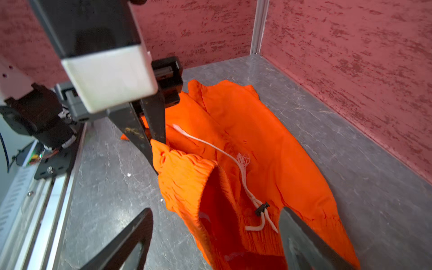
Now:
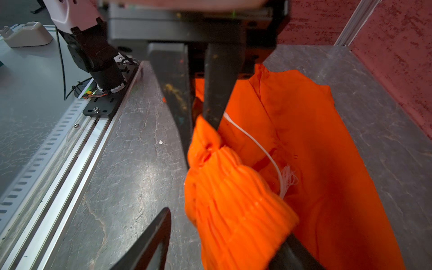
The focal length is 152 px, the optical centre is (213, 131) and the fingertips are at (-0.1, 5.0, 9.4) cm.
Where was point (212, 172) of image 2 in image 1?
[168, 167]
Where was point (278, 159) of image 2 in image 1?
[232, 150]
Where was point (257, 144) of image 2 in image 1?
[211, 145]
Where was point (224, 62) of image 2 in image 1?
[153, 103]
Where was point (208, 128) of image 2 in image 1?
[159, 143]
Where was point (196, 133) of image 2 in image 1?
[153, 149]
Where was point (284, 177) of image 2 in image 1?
[240, 162]
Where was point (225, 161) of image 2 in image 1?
[174, 157]
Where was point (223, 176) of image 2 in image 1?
[174, 165]
